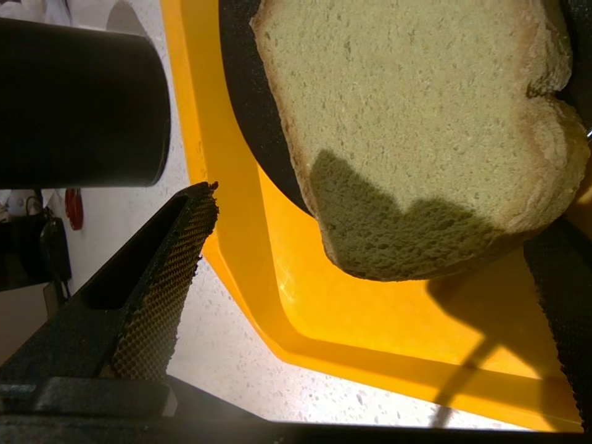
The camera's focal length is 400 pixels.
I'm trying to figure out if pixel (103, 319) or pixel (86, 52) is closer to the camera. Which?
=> It looks like pixel (103, 319) is nearer.
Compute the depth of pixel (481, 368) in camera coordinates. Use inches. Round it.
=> Looks like 6 inches.
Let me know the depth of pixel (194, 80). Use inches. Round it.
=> Its depth is about 9 inches.
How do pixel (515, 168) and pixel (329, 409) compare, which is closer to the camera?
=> The closer one is pixel (515, 168).
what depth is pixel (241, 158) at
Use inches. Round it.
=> About 10 inches.
